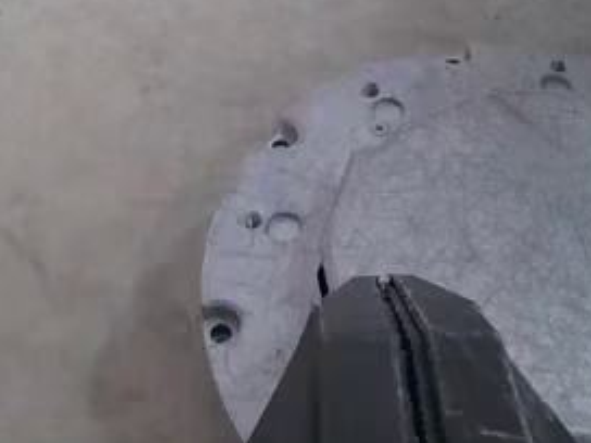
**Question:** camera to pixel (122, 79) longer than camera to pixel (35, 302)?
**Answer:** yes

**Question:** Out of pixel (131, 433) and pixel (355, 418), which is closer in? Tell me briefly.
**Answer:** In the depth comparison of pixel (131, 433) and pixel (355, 418), the closer one is pixel (355, 418).

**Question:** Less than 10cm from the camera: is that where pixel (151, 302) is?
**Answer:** no

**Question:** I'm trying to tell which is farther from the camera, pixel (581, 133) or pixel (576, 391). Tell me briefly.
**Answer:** Given pixel (581, 133) and pixel (576, 391), the farther one from the lens is pixel (581, 133).

